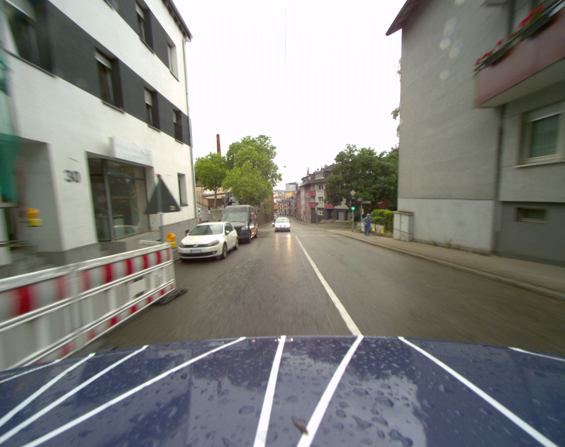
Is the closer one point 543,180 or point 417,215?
point 543,180

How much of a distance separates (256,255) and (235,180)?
28.6m

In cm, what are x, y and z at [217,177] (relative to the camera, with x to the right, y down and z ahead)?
(-1486, -1059, 5288)

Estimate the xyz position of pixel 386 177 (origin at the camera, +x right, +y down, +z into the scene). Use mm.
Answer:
(13655, -5957, 29853)

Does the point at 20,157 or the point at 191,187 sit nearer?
the point at 20,157

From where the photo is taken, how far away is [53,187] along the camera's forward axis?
5.43m

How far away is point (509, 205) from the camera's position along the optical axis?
6.59m

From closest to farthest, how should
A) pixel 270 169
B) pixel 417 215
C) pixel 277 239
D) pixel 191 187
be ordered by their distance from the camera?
1. pixel 417 215
2. pixel 191 187
3. pixel 277 239
4. pixel 270 169

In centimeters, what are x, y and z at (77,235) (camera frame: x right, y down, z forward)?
(-535, 31, 602)

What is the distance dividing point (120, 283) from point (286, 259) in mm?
6236

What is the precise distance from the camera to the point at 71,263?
18.9ft

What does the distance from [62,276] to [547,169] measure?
12.0 meters

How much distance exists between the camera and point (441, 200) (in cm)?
925

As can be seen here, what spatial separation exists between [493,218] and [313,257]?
5.88 metres

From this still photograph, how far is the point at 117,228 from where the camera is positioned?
9.29m

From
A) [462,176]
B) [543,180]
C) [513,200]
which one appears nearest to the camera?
[543,180]

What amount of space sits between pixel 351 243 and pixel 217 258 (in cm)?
829

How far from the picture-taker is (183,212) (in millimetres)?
12260

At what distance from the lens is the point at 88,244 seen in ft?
20.9

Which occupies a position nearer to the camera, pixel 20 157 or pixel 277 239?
pixel 20 157

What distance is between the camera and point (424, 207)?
10484 millimetres

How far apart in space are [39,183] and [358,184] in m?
32.4

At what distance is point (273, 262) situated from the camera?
8.65 metres
